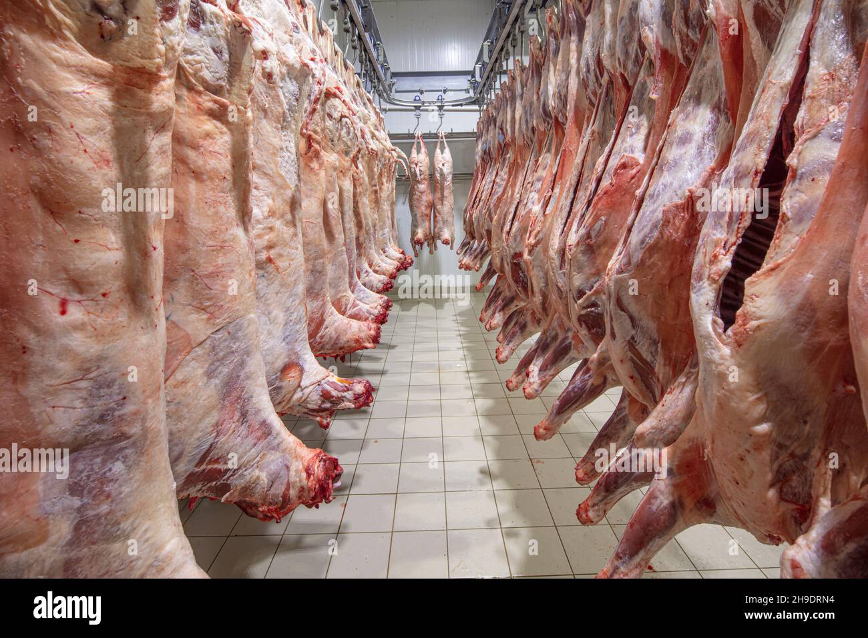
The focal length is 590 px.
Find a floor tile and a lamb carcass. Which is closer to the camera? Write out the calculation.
Floor tile: pixel (245, 557), depth ≈ 198.1 cm
Lamb carcass: pixel (420, 196), depth ≈ 477.2 cm
Compare the depths: 198.1 < 477.2
Closer: floor tile
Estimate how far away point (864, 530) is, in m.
0.830
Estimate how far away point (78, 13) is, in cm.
82.4
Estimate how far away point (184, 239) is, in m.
1.076
